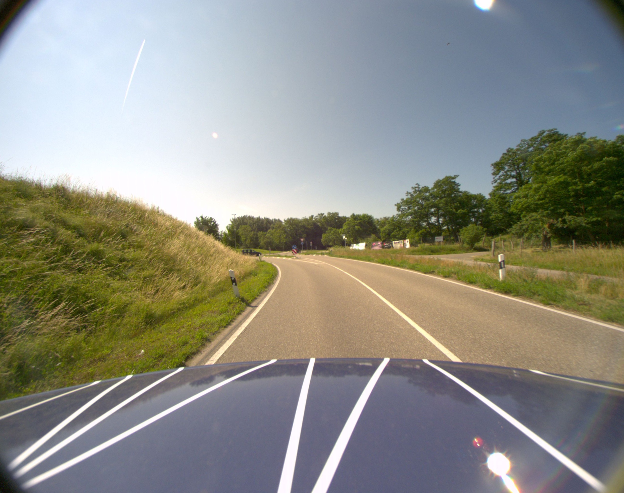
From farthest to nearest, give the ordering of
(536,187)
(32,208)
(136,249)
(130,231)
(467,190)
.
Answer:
(467,190) → (536,187) → (130,231) → (136,249) → (32,208)

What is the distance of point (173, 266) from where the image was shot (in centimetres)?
935

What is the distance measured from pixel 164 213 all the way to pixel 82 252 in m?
11.3

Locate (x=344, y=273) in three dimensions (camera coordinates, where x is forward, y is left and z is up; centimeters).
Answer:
(1245, -179, -141)

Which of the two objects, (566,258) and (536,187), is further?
(536,187)

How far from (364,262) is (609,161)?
25.6 metres

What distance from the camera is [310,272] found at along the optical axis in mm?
14202

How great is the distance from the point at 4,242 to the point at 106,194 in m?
7.06

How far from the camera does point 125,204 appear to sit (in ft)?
43.7

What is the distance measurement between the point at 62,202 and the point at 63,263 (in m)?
5.37

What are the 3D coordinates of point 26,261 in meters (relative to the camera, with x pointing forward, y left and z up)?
(5.35, 6.99, -0.31)

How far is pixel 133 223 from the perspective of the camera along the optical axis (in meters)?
10.6

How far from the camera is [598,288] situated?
5799mm

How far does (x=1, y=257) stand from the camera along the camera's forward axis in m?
4.39

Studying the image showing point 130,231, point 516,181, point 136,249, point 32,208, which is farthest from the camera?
point 516,181

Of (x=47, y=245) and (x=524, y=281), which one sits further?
(x=524, y=281)

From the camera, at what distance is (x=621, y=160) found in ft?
72.1

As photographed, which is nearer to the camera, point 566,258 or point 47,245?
point 47,245

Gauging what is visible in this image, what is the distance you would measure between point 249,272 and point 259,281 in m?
4.14

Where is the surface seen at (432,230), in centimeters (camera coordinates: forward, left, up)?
(7753, -4208, 659)

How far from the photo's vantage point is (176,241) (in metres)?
12.5

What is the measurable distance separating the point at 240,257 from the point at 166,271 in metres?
11.7

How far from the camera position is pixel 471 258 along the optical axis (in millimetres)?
20832
